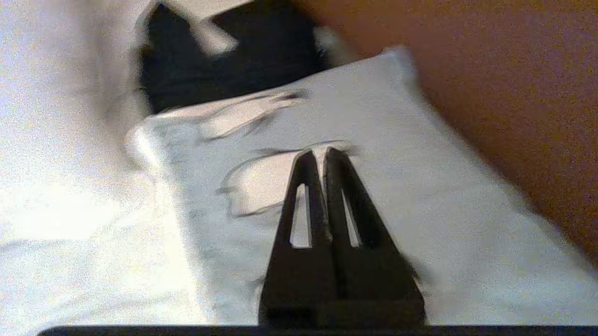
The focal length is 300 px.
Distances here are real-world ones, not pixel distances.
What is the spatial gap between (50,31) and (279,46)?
45.8 centimetres

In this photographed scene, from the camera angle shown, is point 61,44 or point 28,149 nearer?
point 28,149

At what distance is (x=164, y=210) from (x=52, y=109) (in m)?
0.250

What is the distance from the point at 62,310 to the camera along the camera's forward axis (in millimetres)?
414

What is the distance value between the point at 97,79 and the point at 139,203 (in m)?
0.307

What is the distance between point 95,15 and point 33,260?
613mm

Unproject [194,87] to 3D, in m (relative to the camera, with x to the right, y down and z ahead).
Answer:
(-0.216, -0.170, 0.618)

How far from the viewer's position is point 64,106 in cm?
51.8

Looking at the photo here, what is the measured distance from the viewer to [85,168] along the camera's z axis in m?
0.491

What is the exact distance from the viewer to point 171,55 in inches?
26.02

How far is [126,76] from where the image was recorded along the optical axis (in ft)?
2.280

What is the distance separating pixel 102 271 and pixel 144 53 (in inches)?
19.19

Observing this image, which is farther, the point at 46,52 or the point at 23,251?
the point at 46,52

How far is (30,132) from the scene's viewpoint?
0.467m

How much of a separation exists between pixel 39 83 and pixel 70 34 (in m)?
0.184

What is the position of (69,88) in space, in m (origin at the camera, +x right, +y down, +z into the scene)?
(-0.422, -0.150, 0.549)

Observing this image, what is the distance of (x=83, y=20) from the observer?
697mm

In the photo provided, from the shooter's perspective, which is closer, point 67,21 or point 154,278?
point 154,278

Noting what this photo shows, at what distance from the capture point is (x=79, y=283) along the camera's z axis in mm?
439

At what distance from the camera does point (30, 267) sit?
0.450 m

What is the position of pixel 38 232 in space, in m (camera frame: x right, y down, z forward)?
(-0.395, 0.093, 0.454)
